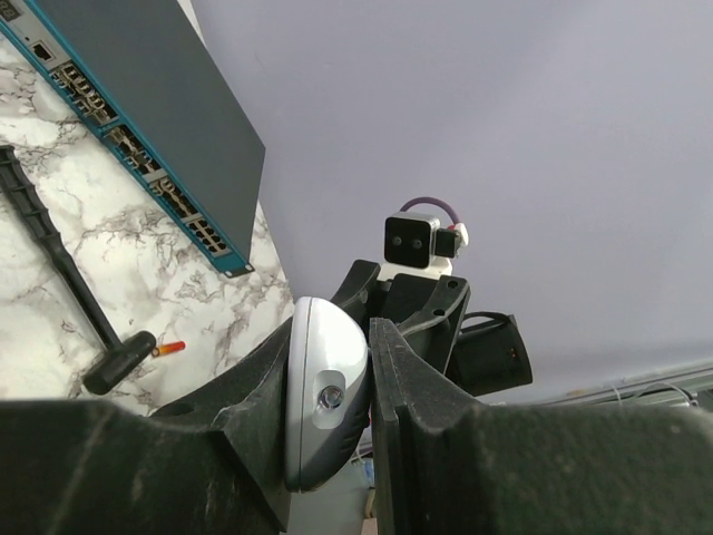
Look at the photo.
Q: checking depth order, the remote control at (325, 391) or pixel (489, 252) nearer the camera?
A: the remote control at (325, 391)
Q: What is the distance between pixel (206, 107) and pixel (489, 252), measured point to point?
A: 52.3 cm
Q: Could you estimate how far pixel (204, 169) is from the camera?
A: 54.6 cm
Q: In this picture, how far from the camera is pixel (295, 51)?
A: 77.9 cm
